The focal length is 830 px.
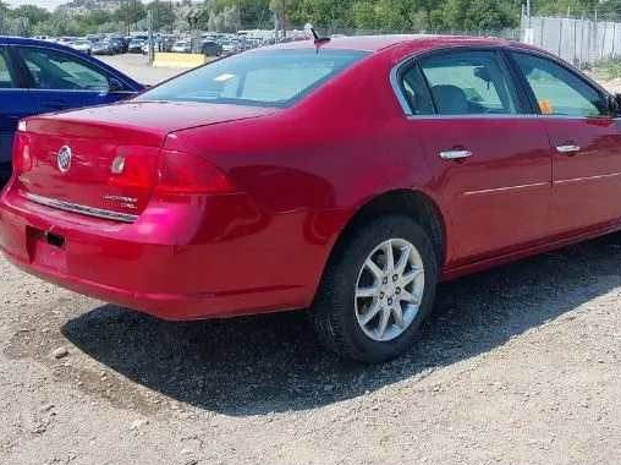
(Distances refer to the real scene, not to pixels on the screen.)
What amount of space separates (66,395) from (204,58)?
1237 inches

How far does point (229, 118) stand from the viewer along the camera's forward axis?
377cm

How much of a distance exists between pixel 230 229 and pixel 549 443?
1561mm

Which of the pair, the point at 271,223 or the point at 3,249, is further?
the point at 3,249

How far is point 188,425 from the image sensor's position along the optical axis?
360 centimetres

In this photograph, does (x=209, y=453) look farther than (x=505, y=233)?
No

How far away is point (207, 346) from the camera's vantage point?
4.39m

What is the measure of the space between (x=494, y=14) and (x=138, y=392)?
73.3 meters

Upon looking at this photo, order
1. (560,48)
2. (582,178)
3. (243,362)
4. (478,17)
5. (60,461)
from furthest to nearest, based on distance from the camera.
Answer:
(478,17) → (560,48) → (582,178) → (243,362) → (60,461)

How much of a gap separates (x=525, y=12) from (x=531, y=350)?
2672 cm

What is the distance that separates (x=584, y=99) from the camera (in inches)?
212

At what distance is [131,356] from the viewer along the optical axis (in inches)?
170

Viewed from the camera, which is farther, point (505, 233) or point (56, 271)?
point (505, 233)

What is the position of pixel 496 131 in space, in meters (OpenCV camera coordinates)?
(1.04, -0.56, 4.56)

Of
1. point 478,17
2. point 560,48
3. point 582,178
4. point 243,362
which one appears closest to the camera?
point 243,362

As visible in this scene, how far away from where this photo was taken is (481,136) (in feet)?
14.6

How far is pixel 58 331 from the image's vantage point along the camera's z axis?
466 centimetres

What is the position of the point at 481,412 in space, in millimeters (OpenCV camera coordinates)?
(738, 779, 3582)

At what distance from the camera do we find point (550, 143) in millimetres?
4868

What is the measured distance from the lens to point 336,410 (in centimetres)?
368

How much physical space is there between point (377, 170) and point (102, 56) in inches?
2148

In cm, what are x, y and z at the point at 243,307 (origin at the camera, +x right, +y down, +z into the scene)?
(-28, 32, 365)

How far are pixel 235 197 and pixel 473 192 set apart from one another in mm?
1489
